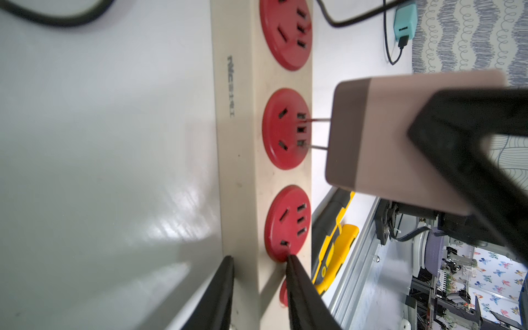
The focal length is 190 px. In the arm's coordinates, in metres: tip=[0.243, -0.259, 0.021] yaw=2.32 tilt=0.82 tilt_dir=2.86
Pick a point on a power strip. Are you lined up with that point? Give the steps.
Power strip: pixel (237, 160)
Spot straight below the gripper: (261, 265)
Offset right in the picture: about -0.013 m
Offset up in the picture: about 0.052 m
Picture right, in the arm's axes = (cos(yaw), sin(yaw)) = (cos(2.32), sin(2.32)) = (-0.681, 0.732)
Picture up, in the arm's axes = (-sin(yaw), cos(yaw)) = (-0.732, -0.681)
Move = offset right * picture right + offset up * picture up = -0.013 * (-0.681, 0.732) + 0.052 * (-0.732, -0.681) = (-0.029, -0.045) m
New position = tip + move = (0.243, -0.259) + (-0.029, -0.045) = (0.214, -0.304) m
Length of the move = sqrt((-0.029)^2 + (-0.045)^2) = 0.054 m
Lined up (within 0.02 m)? 0.054 >= 0.02, so no
